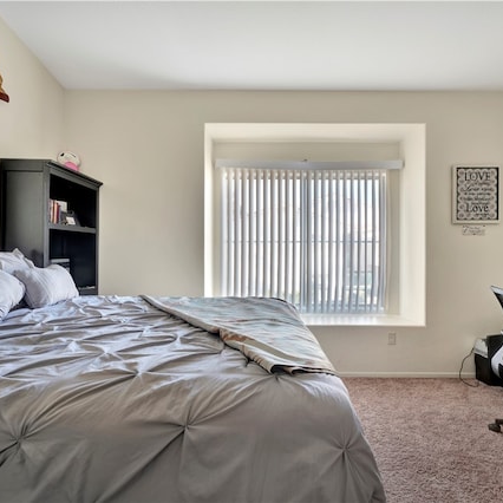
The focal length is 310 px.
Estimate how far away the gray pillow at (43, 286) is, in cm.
179.1
